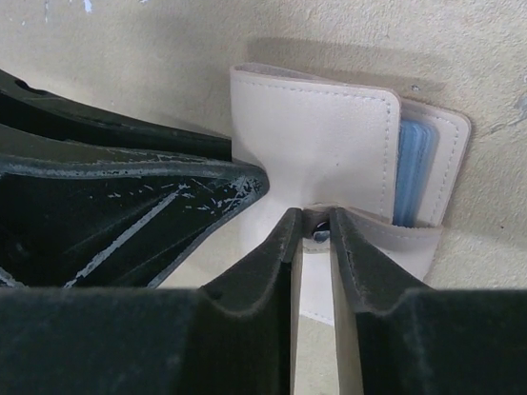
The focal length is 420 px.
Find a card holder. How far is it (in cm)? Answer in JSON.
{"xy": [315, 124], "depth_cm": 14.1}
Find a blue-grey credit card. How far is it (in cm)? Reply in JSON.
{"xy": [419, 133], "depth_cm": 13.5}
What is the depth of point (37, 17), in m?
0.203
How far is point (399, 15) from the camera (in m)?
0.130
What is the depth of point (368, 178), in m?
0.142
